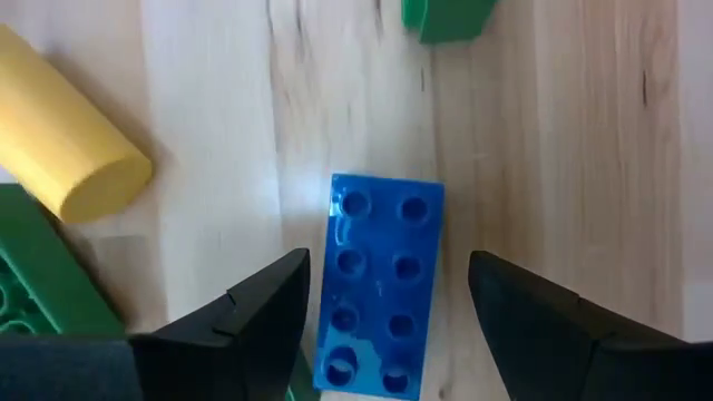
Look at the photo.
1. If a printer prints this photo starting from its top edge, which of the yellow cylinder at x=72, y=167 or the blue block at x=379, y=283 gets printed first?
the yellow cylinder
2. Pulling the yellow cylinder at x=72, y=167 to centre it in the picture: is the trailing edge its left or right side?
left
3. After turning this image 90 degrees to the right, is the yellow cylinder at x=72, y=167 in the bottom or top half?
top
